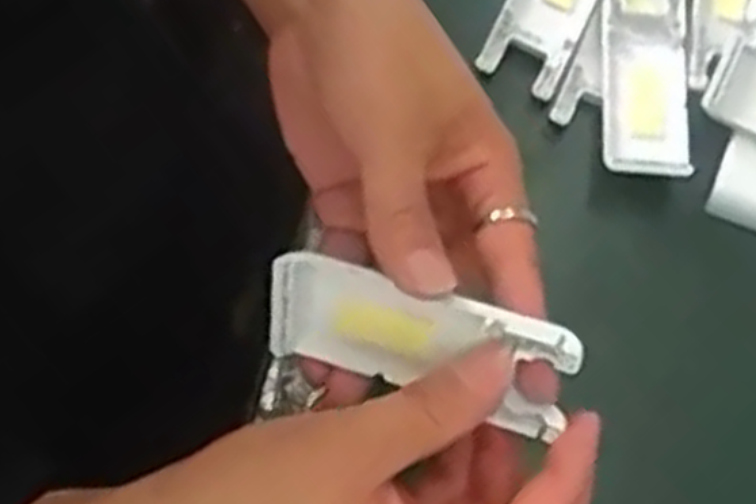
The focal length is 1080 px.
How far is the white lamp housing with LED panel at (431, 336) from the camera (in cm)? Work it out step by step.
Edge pixels: (270, 278), (579, 372)
Physical span ≈ 10.6 cm
Span in the image = √((579 − 270)² + (372 − 278)²) = 323 px
Distance = focal length × physical span ÷ span in the image = 1080 × 10.6 ÷ 323 = 35.4 cm
